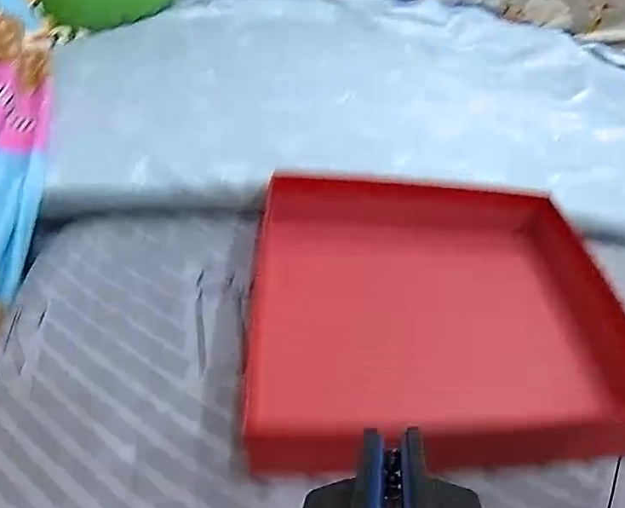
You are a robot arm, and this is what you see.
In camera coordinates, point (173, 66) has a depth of 26 inches.
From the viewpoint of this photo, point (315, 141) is 20 inches away.
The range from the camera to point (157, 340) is 13 inches.
